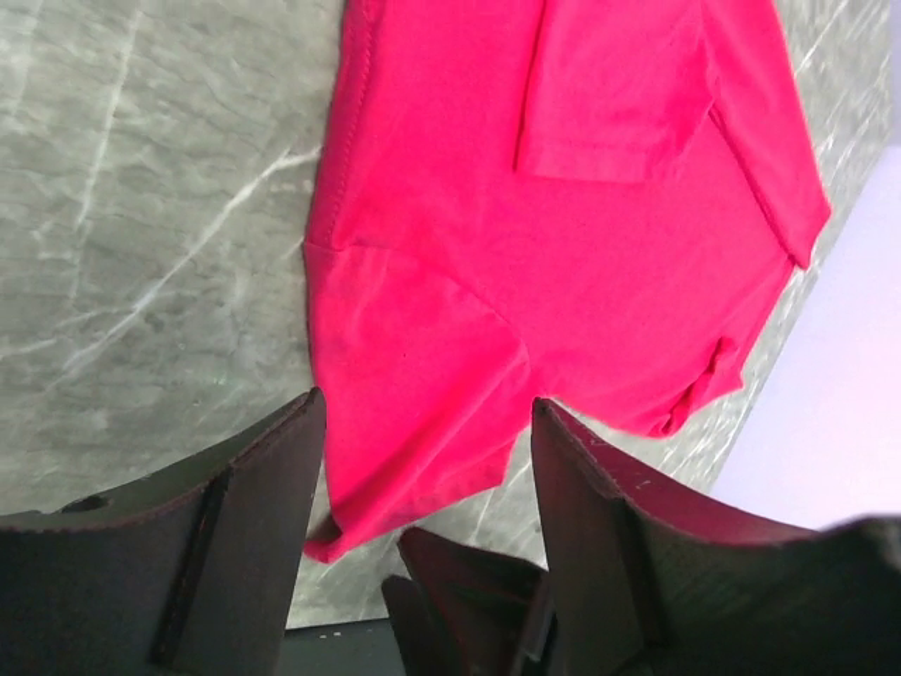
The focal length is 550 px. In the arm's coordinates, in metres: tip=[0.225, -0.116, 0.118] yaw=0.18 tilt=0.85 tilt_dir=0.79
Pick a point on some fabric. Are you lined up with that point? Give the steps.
Fabric: pixel (570, 207)
Where the gripper would land if lowered straight down: (250, 300)
Gap right in the image ≈ 0.196 m
Gap up in the image ≈ 0.014 m
Image right, in the arm's axes = (cos(yaw), sin(yaw)) = (cos(0.18), sin(0.18)) = (0.984, 0.179)
Image up, in the arm's axes = (-sin(yaw), cos(yaw)) = (-0.179, 0.984)
Move = gap right × image right + gap up × image up = 0.196 × (0.984, 0.179) + 0.014 × (-0.179, 0.984) = (0.190, 0.049) m
New position = tip + move = (0.225, -0.116) + (0.190, 0.049) = (0.415, -0.067) m
Distance to move = √(0.190² + 0.049²) = 0.196 m
Lined up (within 0.02 m)? 0.196 ≥ 0.02, so no
